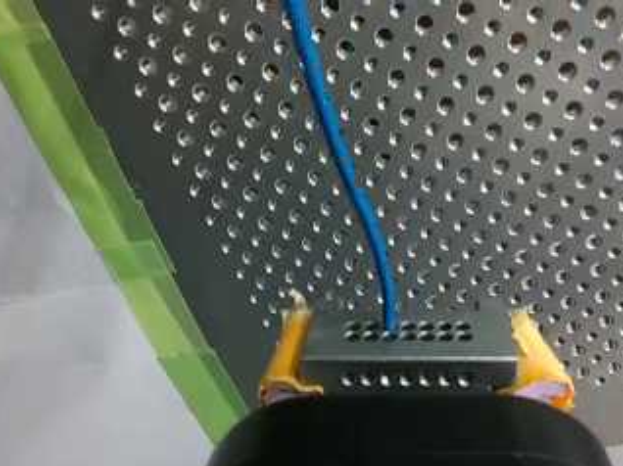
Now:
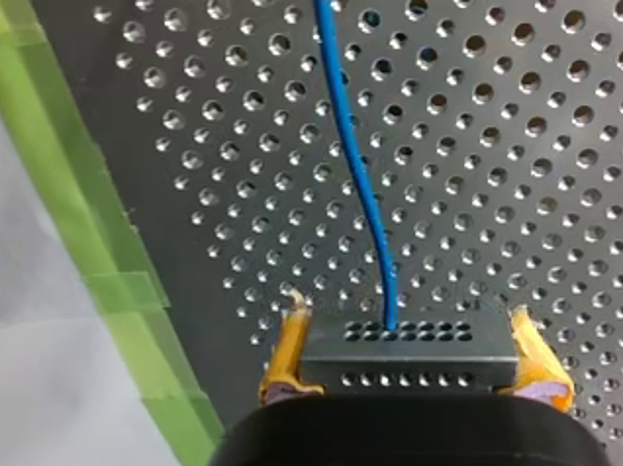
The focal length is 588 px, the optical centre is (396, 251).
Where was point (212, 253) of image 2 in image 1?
[209, 222]
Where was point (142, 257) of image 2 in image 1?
[148, 228]
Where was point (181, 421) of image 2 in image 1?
[193, 377]
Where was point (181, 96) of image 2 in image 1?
[172, 82]
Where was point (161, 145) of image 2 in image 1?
[158, 126]
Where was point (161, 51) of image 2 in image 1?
[152, 43]
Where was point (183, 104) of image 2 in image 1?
[174, 89]
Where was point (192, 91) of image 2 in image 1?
[181, 76]
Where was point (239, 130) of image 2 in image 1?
[225, 109]
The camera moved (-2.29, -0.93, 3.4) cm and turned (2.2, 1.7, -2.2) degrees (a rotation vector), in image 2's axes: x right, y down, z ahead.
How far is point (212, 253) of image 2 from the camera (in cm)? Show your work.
In image 1: (209, 222)
Lens distortion: small
Without the rotation = (209, 222) rotated by (-2.2, -1.7, 2.2) degrees = (191, 237)
Parallax in x = 191 − 212 = -21 px
Pixels from centre = 191 − 396 = -205 px
Depth = (focal length × move right − pixels from centre × move ahead) / parallax = (588 × (-2.29) − (-205) × 3.4) / (-21) = (-1346.52 − (-697)) / (-21) = -649.52 / (-21) = 30.9 cm
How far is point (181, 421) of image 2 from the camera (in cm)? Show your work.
In image 1: (193, 377)
Lens distortion: small
Without the rotation = (193, 377) rotated by (-2.2, -1.7, 2.2) degrees = (166, 394)
Parallax in y = 394 − 421 = -27 px
Pixels from centre = 394 − 251 = 143 px
Depth = (focal length × move down − pixels from centre × move ahead) / parallax = (588 × (-0.93) − 143 × 3.4) / (-27) = (-546.84 − 486.2) / (-27) = -1033.04 / (-27) = 38.3 cm
